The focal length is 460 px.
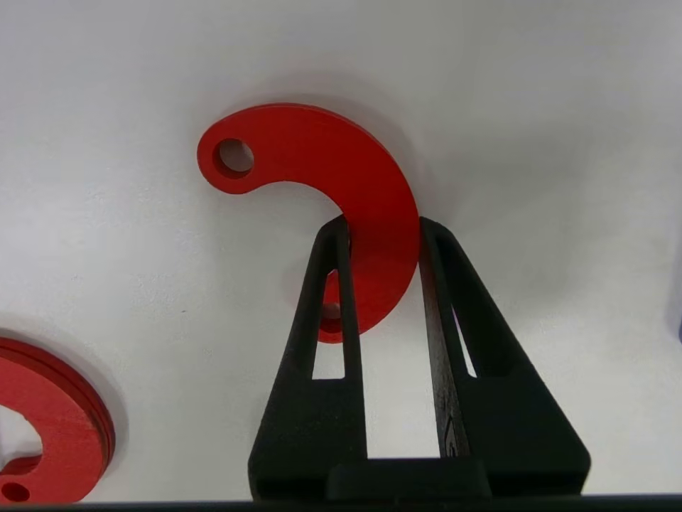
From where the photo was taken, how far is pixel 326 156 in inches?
4.23

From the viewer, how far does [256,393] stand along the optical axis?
0.15m

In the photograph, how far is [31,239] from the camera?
0.13 metres

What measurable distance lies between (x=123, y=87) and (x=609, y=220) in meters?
0.13

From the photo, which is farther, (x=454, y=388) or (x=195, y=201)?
(x=195, y=201)

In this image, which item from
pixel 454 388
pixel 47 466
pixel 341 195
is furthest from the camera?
pixel 47 466

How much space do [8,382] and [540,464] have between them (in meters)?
0.15

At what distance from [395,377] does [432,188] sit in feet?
0.20

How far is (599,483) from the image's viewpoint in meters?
0.16

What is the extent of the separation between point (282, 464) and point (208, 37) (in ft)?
0.32

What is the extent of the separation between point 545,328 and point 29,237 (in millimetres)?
153

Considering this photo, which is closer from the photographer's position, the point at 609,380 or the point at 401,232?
the point at 401,232

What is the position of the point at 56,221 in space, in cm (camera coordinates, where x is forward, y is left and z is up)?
(13.0, 8.0, 1.0)

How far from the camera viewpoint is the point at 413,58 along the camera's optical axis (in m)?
0.11

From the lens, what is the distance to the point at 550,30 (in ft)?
0.34

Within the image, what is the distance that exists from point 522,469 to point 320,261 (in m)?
0.06

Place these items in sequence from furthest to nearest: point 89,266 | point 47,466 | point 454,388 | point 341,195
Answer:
1. point 47,466
2. point 89,266
3. point 341,195
4. point 454,388

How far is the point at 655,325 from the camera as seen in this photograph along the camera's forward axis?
13.4 centimetres

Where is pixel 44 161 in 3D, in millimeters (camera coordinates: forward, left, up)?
(124, 79, 25)

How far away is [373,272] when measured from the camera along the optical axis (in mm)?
119

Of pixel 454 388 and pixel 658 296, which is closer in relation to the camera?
pixel 454 388

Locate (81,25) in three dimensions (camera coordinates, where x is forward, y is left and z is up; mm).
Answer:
(110, 62, 55)

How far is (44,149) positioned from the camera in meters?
0.12
